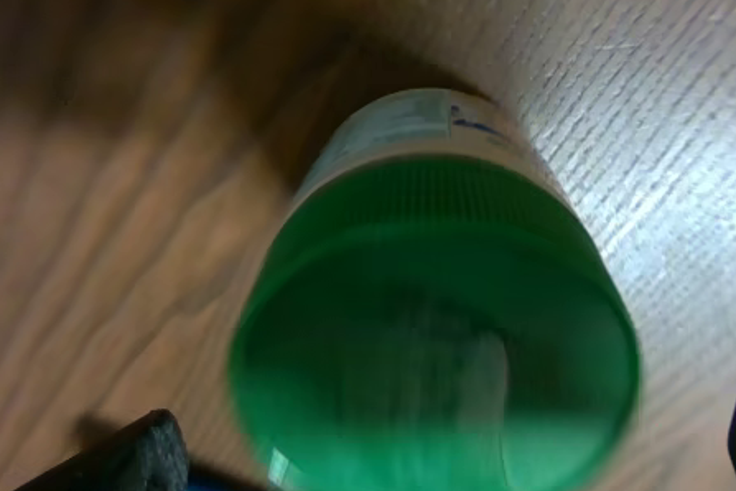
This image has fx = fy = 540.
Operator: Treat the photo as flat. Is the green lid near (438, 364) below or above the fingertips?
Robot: above
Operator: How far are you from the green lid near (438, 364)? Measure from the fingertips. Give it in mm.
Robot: 25
